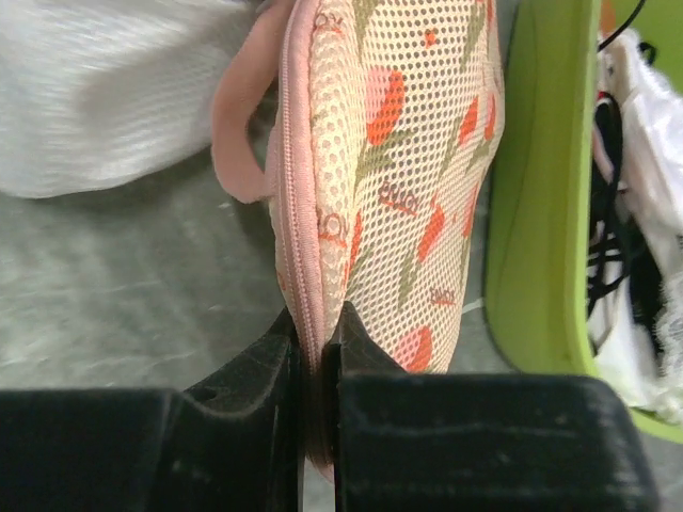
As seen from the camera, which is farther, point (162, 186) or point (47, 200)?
point (162, 186)

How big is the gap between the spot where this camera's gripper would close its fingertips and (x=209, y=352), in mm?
80

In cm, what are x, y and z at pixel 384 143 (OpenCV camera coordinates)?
(1.3, -3.5, 14.3)

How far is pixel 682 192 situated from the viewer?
284 millimetres

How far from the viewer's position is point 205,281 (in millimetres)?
206

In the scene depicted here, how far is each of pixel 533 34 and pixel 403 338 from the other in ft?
0.826

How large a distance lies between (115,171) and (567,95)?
23.7 centimetres

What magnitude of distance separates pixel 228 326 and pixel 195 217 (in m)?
0.052

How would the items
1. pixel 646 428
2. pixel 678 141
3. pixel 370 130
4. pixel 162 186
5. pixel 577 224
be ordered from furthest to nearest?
pixel 678 141, pixel 646 428, pixel 577 224, pixel 162 186, pixel 370 130

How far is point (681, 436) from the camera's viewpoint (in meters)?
0.279

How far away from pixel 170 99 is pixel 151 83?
11 millimetres

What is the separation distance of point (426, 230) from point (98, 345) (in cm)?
13.4

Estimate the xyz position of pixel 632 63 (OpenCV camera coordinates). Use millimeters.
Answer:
(199, -132, 312)

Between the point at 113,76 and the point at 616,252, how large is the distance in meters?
0.302

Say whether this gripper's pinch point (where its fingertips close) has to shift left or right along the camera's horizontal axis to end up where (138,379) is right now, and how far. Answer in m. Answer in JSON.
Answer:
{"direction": "left", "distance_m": 0.077}

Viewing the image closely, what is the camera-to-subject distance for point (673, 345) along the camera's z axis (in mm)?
303

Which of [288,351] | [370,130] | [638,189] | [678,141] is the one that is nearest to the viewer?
[288,351]

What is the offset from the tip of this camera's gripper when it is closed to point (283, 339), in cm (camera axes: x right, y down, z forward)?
(-0.8, 0.1, -4.5)

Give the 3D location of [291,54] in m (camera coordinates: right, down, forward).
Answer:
(-0.012, -0.048, 0.111)

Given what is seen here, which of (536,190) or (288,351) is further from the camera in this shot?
(536,190)

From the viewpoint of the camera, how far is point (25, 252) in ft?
0.557

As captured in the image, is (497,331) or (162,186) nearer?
(162,186)

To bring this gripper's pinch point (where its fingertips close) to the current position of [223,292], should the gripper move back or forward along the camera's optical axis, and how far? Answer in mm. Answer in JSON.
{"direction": "forward", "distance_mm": 61}

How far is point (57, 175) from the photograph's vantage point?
0.144 metres

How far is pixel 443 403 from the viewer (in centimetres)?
3.3

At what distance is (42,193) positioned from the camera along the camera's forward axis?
0.145 meters

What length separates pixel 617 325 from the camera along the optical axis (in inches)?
11.95
